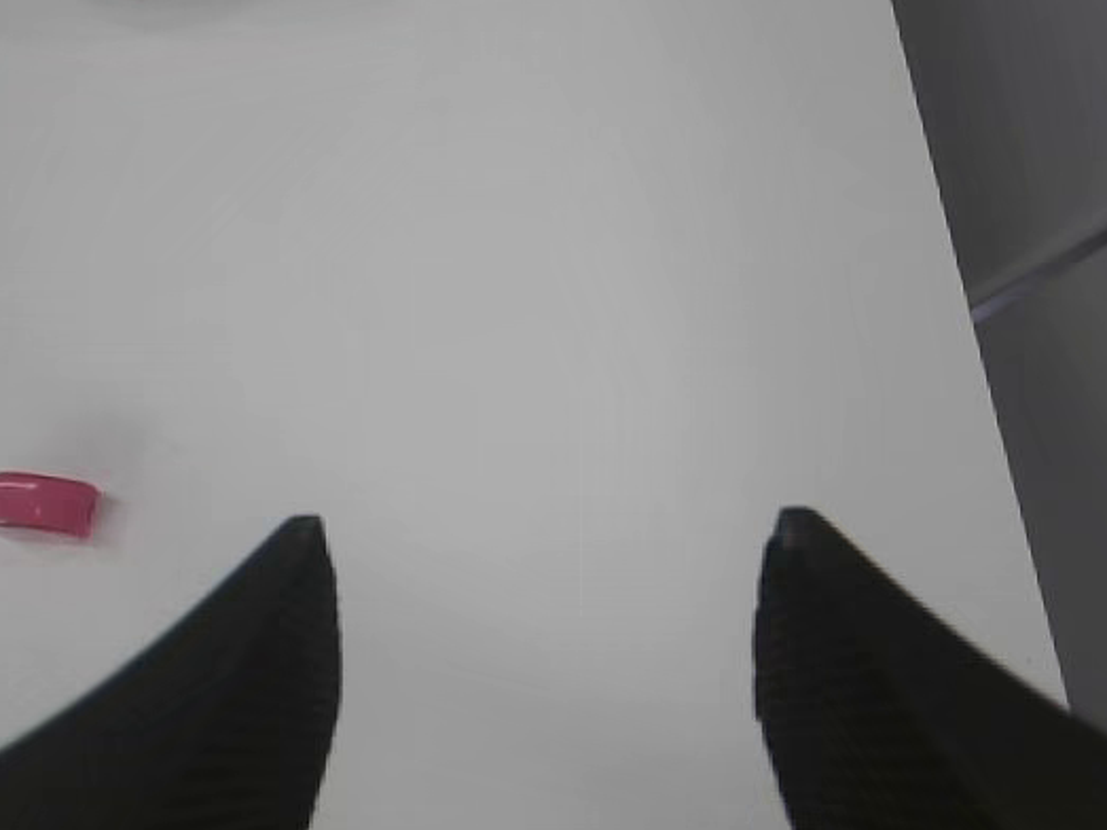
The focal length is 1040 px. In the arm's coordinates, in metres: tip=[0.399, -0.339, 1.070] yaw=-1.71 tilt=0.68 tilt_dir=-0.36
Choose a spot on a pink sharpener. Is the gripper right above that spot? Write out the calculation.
Pink sharpener: pixel (37, 502)
Spot straight below the gripper: (393, 569)
Gap right in the image: about -0.122 m
Gap up in the image: about 0.023 m
Image right, in the arm's axes = (cos(yaw), sin(yaw)) = (cos(-1.71), sin(-1.71)) = (-0.139, -0.990)
Image up, in the arm's axes = (-sin(yaw), cos(yaw)) = (0.990, -0.139)
Move = gap right * image right + gap up * image up = -0.122 * (-0.139, -0.990) + 0.023 * (0.990, -0.139) = (0.040, 0.118) m
Goal = tip + move = (0.399, -0.339) + (0.040, 0.118) = (0.439, -0.221) m
Length of the move = sqrt(0.040^2 + 0.118^2) = 0.125 m
Lined up (within 0.02 m)? 0.125 >= 0.02, so no
